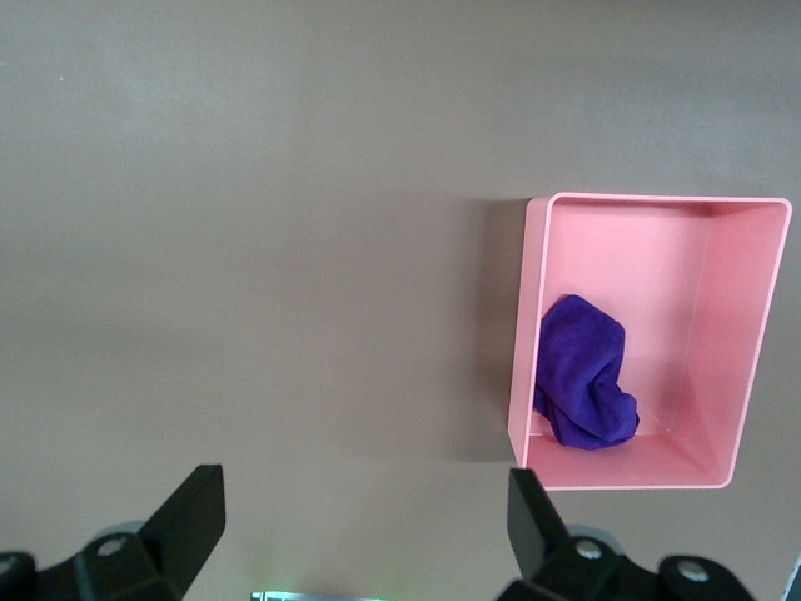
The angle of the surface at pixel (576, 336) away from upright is 63 deg.
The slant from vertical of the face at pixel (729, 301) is 4 deg.
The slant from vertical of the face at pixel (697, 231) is 90 deg.
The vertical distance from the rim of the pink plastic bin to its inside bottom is 9.5 cm.
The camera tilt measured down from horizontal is 75 deg.
